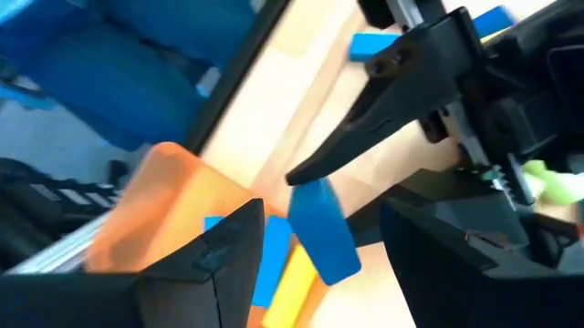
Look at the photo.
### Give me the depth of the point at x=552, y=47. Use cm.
About 11.4 cm

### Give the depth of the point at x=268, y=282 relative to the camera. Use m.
About 0.249 m

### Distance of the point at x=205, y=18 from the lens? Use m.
About 0.707 m

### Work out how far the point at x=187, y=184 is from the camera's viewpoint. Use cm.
About 31.3 cm

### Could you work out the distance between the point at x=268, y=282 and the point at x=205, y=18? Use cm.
About 66.8 cm

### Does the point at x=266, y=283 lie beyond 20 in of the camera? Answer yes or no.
No

